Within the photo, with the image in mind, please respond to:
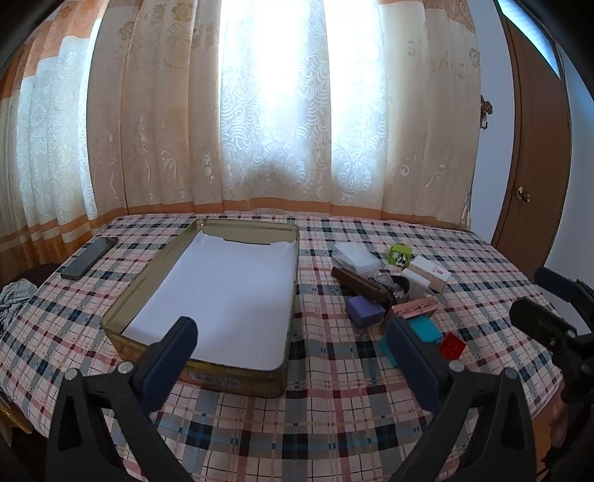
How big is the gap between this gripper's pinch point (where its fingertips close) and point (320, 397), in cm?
11.4

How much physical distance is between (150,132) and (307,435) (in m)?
0.665

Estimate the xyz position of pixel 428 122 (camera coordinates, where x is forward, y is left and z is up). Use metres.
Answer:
(0.437, -0.362, 0.344)

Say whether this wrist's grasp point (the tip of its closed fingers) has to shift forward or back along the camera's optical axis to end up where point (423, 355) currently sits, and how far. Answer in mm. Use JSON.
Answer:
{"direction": "back", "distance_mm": 60}

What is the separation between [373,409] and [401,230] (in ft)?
1.590

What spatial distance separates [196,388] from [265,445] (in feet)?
0.277

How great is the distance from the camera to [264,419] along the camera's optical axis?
0.158 meters

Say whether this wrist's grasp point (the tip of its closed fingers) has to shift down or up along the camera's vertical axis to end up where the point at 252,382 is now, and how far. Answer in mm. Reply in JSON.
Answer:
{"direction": "down", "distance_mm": 69}

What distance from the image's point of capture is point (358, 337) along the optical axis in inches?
9.82

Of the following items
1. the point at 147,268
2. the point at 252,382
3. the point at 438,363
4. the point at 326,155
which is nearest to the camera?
the point at 438,363

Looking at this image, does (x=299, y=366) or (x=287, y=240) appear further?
(x=287, y=240)

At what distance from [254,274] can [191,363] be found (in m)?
0.194

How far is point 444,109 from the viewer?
40.7cm

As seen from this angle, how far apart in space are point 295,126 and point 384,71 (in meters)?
0.271

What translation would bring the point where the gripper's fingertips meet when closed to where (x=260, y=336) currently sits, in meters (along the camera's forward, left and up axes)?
(0.108, 0.033, -0.057)

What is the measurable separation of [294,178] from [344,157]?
0.447 ft

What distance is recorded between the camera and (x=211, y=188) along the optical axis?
538 millimetres

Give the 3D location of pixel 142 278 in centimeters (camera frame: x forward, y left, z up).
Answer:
(25.0, 19.3, -3.3)

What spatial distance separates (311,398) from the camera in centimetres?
17.8

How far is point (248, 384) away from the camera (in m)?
0.163

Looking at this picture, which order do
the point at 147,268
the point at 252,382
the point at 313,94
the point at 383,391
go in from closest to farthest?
1. the point at 252,382
2. the point at 383,391
3. the point at 147,268
4. the point at 313,94

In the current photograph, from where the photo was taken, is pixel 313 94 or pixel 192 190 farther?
pixel 192 190

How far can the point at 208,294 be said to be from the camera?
29.1 cm

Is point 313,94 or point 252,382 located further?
point 313,94

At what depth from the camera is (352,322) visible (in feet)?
0.887

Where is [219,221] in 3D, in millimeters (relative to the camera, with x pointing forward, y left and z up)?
(416, 135, 61)

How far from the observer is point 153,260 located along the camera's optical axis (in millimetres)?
274
